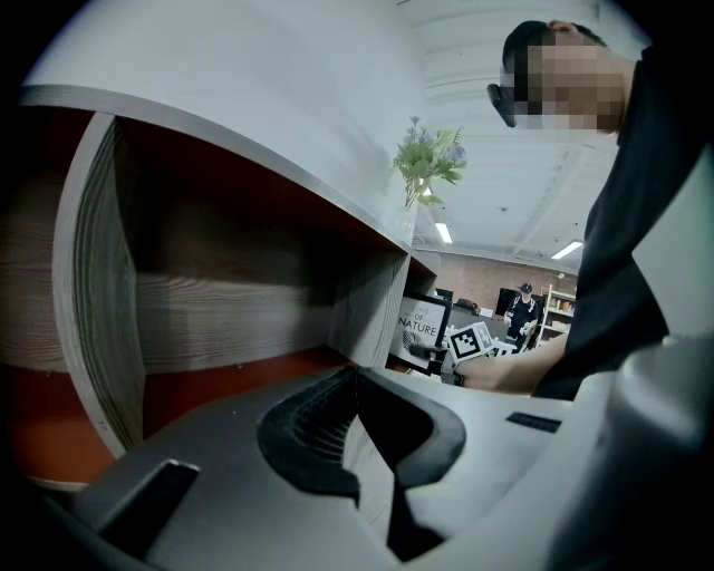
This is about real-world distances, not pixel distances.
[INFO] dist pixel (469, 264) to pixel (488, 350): 14 ft
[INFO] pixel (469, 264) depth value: 12 ft
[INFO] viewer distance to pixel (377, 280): 1 ft
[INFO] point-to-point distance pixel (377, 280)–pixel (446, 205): 11 ft
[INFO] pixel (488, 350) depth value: 1 ft
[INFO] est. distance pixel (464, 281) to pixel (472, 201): 7 ft
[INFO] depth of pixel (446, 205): 9 ft
